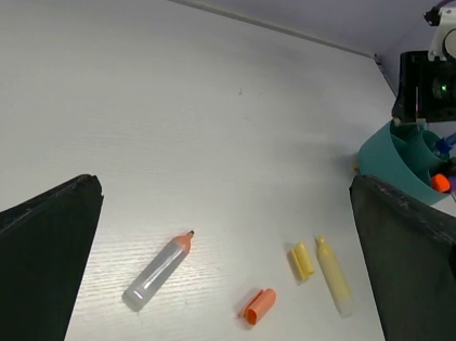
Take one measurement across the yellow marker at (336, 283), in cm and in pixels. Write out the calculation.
True span ≈ 10.4 cm
Edges: (318, 236), (350, 316)
Apparent span = √((350 - 318)² + (316 - 236)²) = 86 px
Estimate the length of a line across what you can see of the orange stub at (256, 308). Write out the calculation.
True span ≈ 4.2 cm
Edges: (246, 319), (273, 291)
Apparent span = √((273 - 246)² + (319 - 291)²) = 39 px
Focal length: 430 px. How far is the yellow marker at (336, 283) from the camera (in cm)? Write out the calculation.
Distance = focal length × true span / apparent span = 430 × 10.4 / 86 = 52.0 cm
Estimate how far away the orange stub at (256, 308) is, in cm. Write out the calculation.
Distance = focal length × true span / apparent span = 430 × 4.2 / 39 = 46.3 cm
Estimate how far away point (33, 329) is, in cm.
10.4
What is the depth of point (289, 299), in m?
0.493
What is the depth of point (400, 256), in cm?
10.7
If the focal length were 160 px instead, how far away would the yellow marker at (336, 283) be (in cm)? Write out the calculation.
Distance = focal length × true span / apparent span = 160 × 10.4 / 86 = 19.3 cm
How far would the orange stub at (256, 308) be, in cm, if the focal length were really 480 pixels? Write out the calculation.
Distance = focal length × true span / apparent span = 480 × 4.2 / 39 = 51.7 cm
